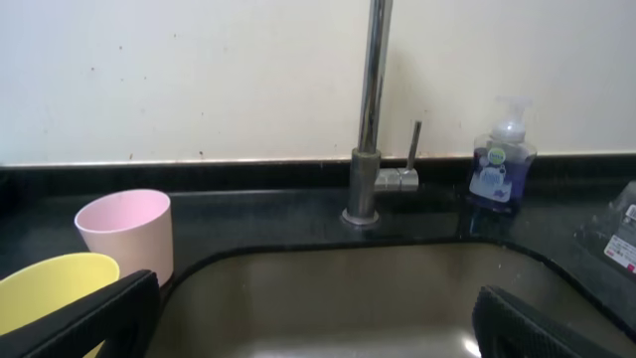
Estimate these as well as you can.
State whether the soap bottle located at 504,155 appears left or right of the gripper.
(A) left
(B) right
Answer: B
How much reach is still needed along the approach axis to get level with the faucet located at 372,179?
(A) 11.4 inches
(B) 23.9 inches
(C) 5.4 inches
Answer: A
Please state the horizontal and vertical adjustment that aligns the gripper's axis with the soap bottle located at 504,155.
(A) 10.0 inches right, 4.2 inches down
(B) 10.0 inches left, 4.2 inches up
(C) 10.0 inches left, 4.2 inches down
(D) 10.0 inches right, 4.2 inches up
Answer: A
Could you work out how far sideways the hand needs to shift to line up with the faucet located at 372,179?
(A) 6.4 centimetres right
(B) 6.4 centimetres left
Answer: A
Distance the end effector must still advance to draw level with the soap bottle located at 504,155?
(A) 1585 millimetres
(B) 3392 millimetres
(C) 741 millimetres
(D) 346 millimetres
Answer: D
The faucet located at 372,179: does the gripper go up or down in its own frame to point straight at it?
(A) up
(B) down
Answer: B
